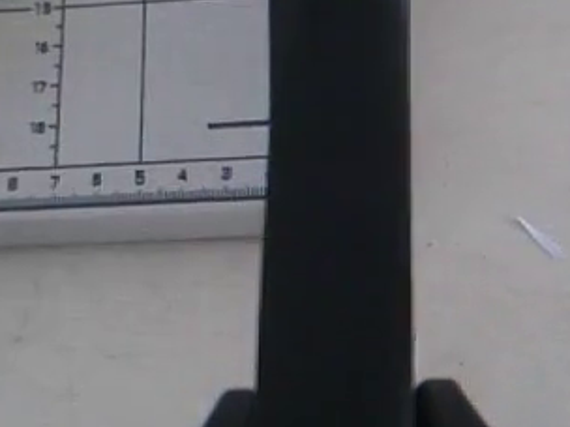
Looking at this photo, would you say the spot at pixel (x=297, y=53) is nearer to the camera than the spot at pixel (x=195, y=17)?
yes

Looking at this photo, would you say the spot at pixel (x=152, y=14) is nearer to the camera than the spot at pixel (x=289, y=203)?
no

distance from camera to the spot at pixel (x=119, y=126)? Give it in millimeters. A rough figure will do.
210 millimeters

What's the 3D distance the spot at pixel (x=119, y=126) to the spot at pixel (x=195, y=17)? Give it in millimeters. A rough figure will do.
30 millimeters

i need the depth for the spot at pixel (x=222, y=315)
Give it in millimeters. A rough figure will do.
236 millimeters

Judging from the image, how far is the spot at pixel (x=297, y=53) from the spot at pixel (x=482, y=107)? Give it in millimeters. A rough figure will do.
142 millimeters

